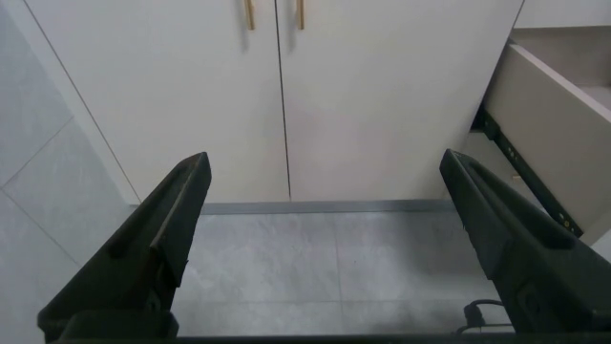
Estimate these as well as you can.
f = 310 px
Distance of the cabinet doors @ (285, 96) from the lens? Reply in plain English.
62.7cm.
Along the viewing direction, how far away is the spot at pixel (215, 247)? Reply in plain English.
Around 89.6cm.
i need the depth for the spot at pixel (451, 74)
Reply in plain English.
Somewhere near 60.3cm.
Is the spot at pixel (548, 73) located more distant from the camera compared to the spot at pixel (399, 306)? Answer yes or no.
No.
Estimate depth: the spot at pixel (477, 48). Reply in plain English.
Its depth is about 56.7cm.
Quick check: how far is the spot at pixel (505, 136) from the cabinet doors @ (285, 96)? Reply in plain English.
Roughly 44.9cm.
